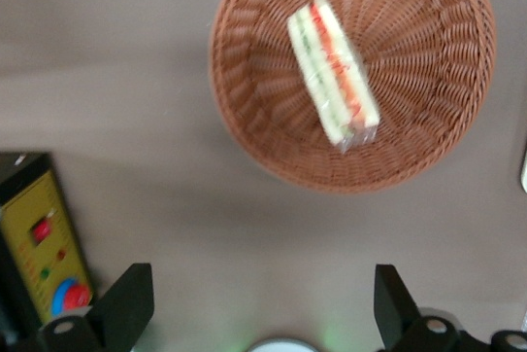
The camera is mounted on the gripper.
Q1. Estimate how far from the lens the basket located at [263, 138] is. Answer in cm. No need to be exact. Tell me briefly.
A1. In camera coordinates, the basket located at [263, 138] has a depth of 45 cm.

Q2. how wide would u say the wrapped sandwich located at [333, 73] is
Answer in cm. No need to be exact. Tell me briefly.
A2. The breadth of the wrapped sandwich located at [333, 73] is about 5 cm.

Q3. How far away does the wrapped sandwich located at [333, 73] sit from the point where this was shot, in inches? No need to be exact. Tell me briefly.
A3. The z-distance from the camera to the wrapped sandwich located at [333, 73] is 14 in.

